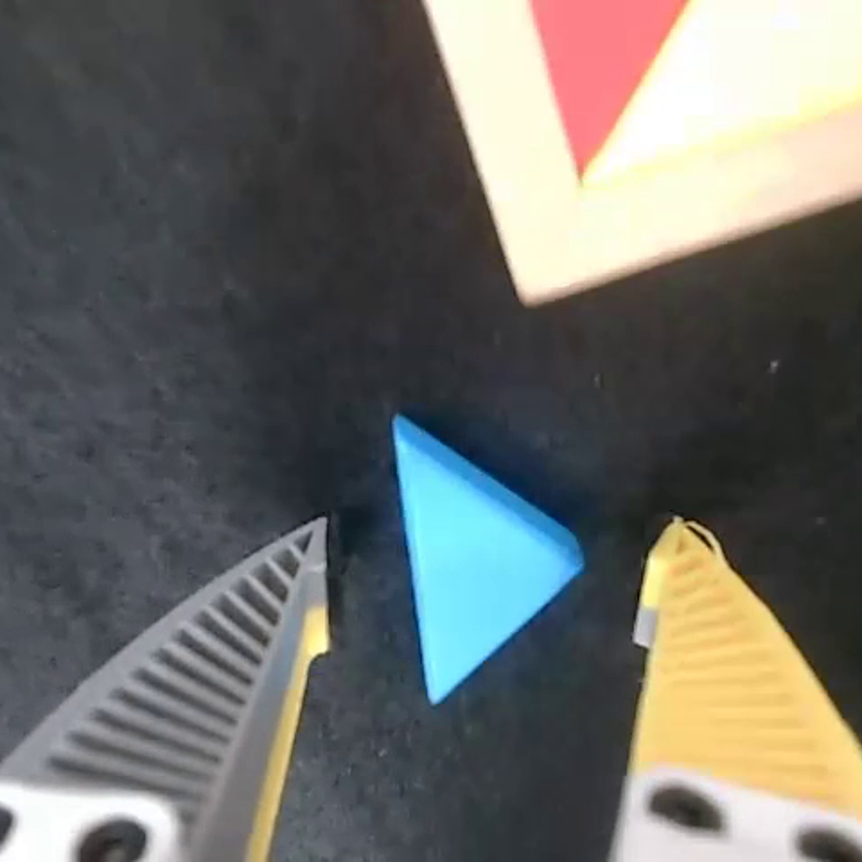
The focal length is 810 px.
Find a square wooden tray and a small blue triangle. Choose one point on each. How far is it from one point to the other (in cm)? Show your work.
Square wooden tray: at (685, 202), depth ≈ 10.1 cm
Small blue triangle: at (478, 555), depth ≈ 11.9 cm
Offset in the image plane ≈ 5.2 cm
Depth offset = 11.9 - 10.1 = 1.8 cm
Total distance = √(offset in the image plane² + depth offset²) = √(5.2² + 1.8²) = 5.5 cm
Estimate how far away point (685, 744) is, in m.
0.08
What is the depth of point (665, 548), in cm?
11.9
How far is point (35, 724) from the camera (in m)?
0.15
